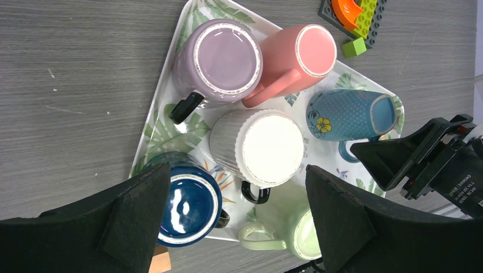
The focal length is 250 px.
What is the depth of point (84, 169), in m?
0.279
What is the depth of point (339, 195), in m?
0.097
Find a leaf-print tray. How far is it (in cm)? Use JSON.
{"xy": [166, 136], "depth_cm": 30.9}
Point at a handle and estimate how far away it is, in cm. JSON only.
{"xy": [292, 76], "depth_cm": 26.6}
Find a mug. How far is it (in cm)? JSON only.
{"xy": [299, 50], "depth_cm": 25.6}
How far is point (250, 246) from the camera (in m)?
0.321
